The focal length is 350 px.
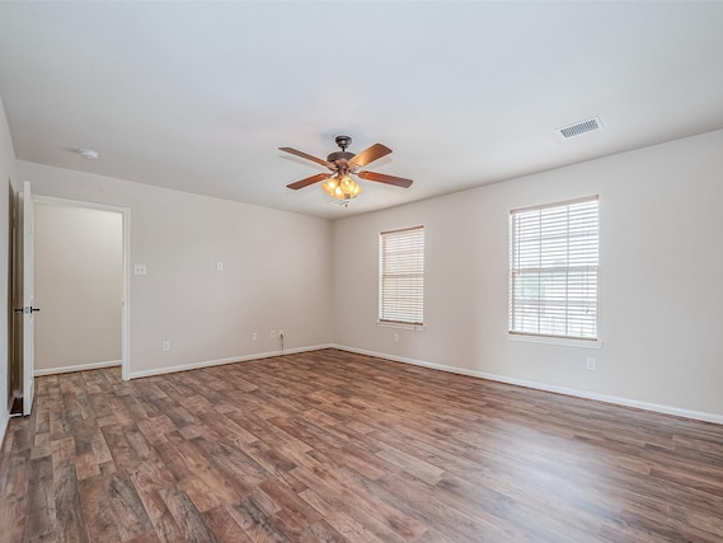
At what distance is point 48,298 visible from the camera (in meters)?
4.80

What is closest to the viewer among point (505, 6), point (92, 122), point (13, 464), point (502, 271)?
point (505, 6)

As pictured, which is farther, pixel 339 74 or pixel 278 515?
pixel 339 74

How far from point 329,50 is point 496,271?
3.39 metres

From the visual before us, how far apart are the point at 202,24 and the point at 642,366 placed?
14.8 ft

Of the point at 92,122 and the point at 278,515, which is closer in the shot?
the point at 278,515

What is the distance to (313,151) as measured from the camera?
3450mm

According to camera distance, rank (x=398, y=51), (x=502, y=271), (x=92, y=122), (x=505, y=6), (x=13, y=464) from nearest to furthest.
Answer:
(x=505, y=6), (x=398, y=51), (x=13, y=464), (x=92, y=122), (x=502, y=271)

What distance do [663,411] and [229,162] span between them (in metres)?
5.00

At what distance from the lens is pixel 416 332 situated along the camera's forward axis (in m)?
5.44

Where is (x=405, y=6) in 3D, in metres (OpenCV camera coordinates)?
(0.22, -1.29, 1.70)

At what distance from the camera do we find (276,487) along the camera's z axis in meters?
2.11

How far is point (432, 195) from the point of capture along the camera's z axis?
512cm

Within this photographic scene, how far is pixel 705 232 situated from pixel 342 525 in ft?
12.6

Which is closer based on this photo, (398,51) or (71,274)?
(398,51)

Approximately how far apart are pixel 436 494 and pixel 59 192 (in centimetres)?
502

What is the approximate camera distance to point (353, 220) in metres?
6.53

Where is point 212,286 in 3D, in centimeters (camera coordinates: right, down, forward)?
(-227, 23, 532)

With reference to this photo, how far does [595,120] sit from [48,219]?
21.6 feet

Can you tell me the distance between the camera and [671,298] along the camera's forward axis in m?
3.29

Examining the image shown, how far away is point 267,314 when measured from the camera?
19.6 ft

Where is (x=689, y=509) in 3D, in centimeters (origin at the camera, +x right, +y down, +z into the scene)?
(180, 131, 192)

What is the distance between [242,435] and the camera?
2.84 meters
